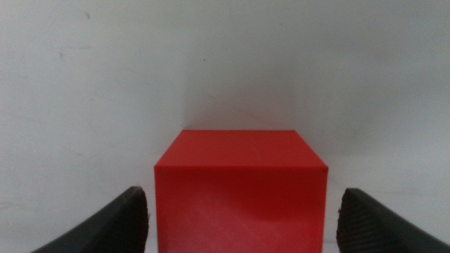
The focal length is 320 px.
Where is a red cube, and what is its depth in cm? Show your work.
Position in the image: (241, 193)
Endpoints: (155, 191), (325, 191)
Apparent span = 325 - 155 = 170 px
Actual span ≈ 5.4 cm
Depth = focal length × actual span / apparent span = 320 × 5.4 / 170 = 10.2 cm
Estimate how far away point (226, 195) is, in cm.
9.7
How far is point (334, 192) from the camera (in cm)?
15.8
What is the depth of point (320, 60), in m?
0.143
